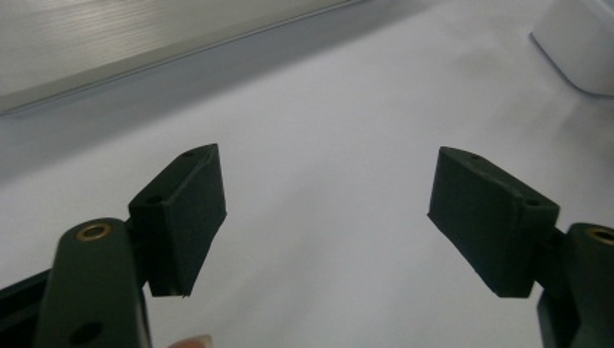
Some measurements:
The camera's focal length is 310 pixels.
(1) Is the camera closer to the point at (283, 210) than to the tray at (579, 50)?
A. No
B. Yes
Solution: B
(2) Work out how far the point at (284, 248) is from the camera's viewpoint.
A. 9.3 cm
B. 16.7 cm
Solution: B
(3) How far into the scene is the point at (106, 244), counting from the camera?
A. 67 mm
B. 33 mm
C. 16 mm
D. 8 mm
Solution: A
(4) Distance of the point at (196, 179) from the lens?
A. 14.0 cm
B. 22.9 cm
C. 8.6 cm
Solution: C
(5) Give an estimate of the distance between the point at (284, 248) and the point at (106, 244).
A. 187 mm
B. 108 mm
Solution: B
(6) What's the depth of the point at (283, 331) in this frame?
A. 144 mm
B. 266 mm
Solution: A
